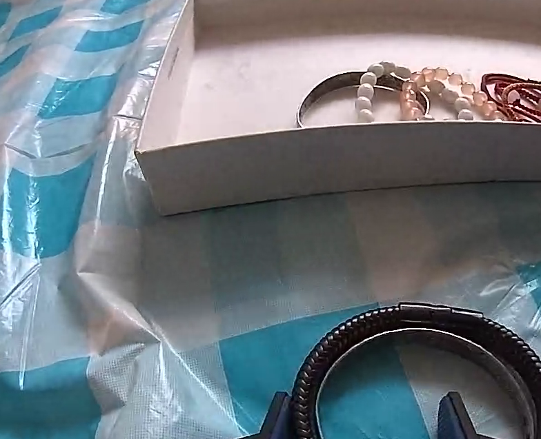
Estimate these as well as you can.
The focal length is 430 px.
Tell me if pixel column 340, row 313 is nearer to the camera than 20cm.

Yes

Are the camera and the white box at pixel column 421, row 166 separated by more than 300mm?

No

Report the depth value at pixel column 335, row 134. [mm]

149mm

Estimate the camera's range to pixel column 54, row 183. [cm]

19.7cm

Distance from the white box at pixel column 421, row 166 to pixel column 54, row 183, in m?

0.172m

